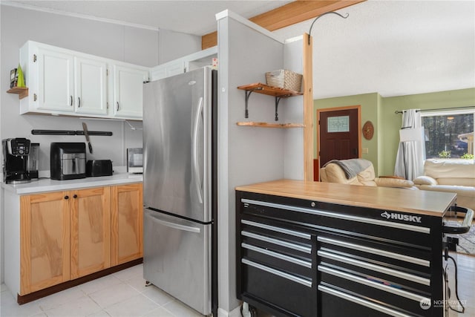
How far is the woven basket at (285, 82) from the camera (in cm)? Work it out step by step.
Edge pixels: (265, 74), (302, 83)
True size across the line of sight ≈ 27.9 cm
Size in the image = √((302 − 265)² + (83 − 74)²) = 38 px
Focal length ≈ 280 px
Distance from the camera = focal length × true size ÷ size in the image = 280 × 27.9 ÷ 38 = 205.6 cm
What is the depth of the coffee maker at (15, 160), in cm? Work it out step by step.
Edge pixels: (16, 137), (17, 181)
True size across the line of sight ≈ 37.1 cm
Size in the image = √((17 − 16)² + (181 − 137)²) = 44 px
Distance from the camera = focal length × true size ÷ size in the image = 280 × 37.1 ÷ 44 = 236.1 cm
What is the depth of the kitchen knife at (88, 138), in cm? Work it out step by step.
Edge pixels: (83, 122), (91, 154)
True size across the line of sight ≈ 35.2 cm
Size in the image = √((91 − 83)² + (154 − 122)²) = 33 px
Distance from the camera = focal length × true size ÷ size in the image = 280 × 35.2 ÷ 33 = 298.7 cm
